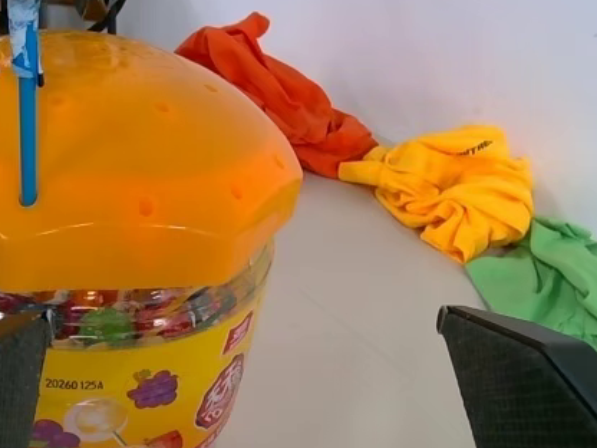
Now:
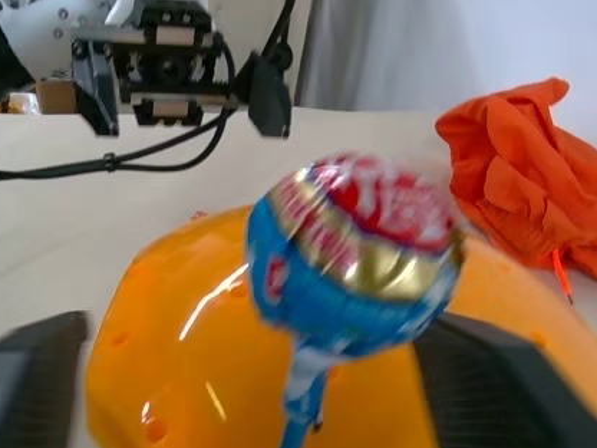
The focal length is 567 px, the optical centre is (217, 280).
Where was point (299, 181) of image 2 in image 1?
out of view
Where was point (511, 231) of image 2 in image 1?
hidden
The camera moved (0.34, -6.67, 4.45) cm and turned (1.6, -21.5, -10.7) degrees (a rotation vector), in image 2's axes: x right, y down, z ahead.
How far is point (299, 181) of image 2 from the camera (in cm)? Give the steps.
Same point in image 1: out of view, so can't triangulate
Depth ≈ 7.5 cm
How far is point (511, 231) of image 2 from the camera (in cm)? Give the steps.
Same point in image 1: hidden, so can't triangulate
Depth ≈ 56.4 cm
